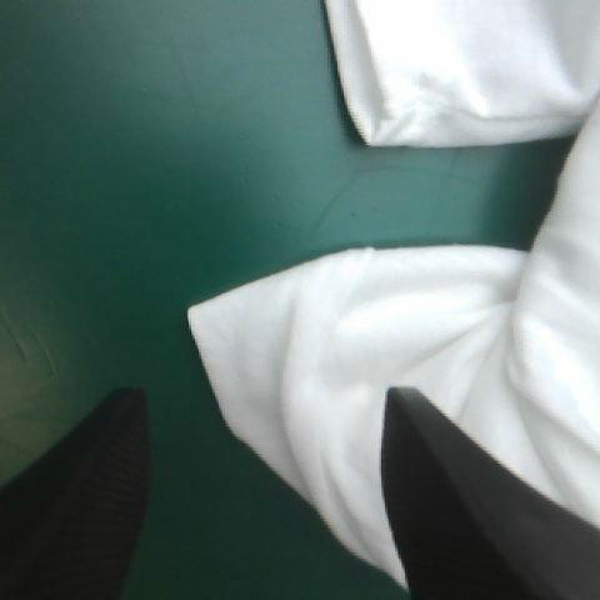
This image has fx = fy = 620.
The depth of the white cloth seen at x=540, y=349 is 0.152m.
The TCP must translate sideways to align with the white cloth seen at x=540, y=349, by 0.066m to the right.
